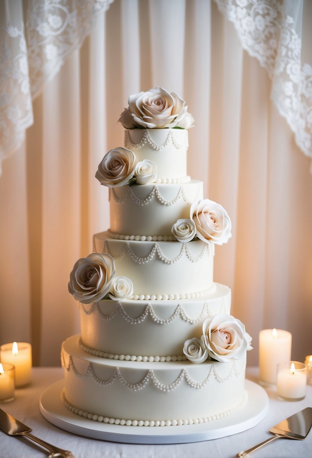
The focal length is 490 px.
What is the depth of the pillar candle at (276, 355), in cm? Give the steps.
Edge pixels: (274, 328), (274, 384)
Real span ≈ 25.5 cm
Span in the image = 384 - 328 = 56 px
Depth = focal length * real span / span in the image = 490 * 25.5 / 56 = 223.1 cm
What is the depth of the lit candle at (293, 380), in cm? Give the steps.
Edge pixels: (291, 361), (291, 400)
Real span ≈ 16.4 cm
Span in the image = 400 - 361 = 39 px
Depth = focal length * real span / span in the image = 490 * 16.4 / 39 = 206.1 cm
